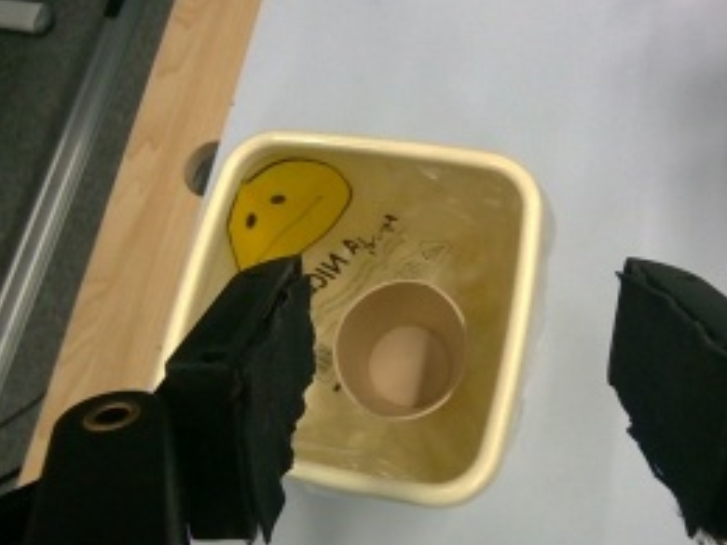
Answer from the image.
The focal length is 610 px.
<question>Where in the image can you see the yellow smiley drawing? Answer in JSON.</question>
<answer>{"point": [289, 205]}</answer>
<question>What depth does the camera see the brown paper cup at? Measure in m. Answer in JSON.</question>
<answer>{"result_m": 0.391}</answer>
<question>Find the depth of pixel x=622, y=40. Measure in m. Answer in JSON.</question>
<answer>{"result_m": 0.433}</answer>
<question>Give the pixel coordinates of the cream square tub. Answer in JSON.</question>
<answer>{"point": [524, 297]}</answer>
